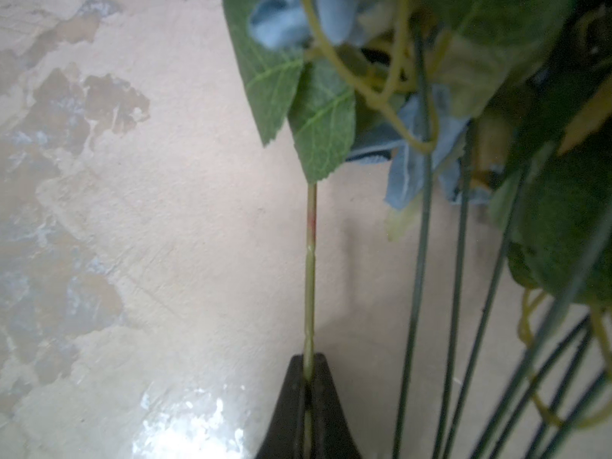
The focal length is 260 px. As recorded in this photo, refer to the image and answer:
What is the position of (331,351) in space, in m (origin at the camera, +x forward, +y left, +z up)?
(0.100, -0.010, -0.044)

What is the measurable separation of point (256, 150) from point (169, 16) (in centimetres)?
8.0

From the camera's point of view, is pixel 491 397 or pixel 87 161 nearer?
pixel 491 397

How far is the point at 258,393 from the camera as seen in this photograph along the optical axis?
10.1 cm

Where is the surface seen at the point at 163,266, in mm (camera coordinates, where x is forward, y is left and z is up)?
(110, 60, -15)

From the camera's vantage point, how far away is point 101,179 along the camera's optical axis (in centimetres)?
11.7

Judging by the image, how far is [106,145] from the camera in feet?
0.391

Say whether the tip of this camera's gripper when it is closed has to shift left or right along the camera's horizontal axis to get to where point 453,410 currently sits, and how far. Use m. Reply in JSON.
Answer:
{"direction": "right", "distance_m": 0.054}

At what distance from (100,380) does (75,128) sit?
0.107 m

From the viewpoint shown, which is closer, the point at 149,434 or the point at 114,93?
the point at 149,434

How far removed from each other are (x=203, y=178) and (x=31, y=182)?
0.272 feet

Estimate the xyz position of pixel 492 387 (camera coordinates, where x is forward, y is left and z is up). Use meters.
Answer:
(0.094, -0.068, -0.054)

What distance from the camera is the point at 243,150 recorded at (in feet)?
0.372

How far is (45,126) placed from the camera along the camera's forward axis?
0.404 feet

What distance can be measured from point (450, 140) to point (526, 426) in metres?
0.098

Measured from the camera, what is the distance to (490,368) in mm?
95

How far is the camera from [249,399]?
0.330ft

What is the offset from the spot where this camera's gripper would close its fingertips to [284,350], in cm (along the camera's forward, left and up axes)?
(0.7, 0.8, 0.5)

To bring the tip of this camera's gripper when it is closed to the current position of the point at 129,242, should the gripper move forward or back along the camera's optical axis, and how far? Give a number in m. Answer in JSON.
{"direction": "forward", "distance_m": 0.018}

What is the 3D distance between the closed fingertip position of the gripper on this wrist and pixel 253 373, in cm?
2.1

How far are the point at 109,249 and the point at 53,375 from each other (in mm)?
52

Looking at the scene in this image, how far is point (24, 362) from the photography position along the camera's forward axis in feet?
0.360

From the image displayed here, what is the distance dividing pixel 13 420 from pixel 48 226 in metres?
0.075

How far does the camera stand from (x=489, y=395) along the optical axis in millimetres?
94
